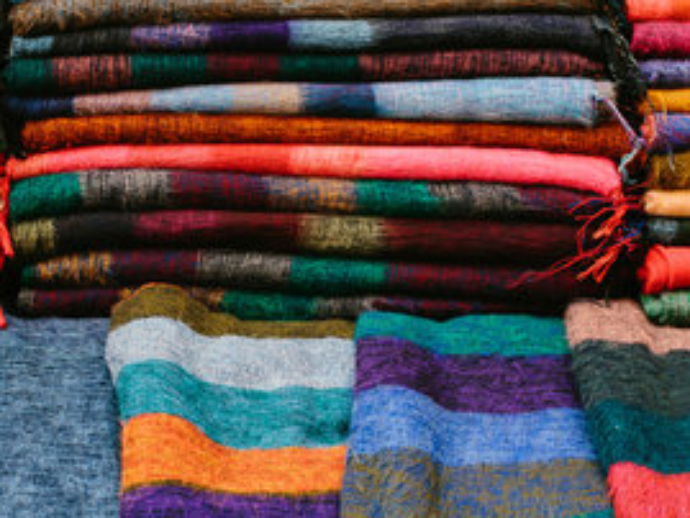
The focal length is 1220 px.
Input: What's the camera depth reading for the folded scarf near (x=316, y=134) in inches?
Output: In camera coordinates, the folded scarf near (x=316, y=134) has a depth of 27.7 inches.
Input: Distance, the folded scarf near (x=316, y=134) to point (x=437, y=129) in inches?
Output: As the crow flies, the folded scarf near (x=316, y=134) to point (x=437, y=129) is 2.7 inches.
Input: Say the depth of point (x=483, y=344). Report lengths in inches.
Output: From the lens, point (x=483, y=344) is about 26.8 inches away.
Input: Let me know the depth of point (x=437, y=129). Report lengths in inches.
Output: The depth of point (x=437, y=129) is 27.6 inches.
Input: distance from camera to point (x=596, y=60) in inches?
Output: The distance between the camera and point (x=596, y=60) comes out to 27.7 inches.
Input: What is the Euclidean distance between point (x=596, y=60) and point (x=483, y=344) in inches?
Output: The distance of point (x=596, y=60) from point (x=483, y=344) is about 7.0 inches.
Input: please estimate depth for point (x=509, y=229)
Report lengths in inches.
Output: The camera is separated from point (x=509, y=229) by 27.4 inches.
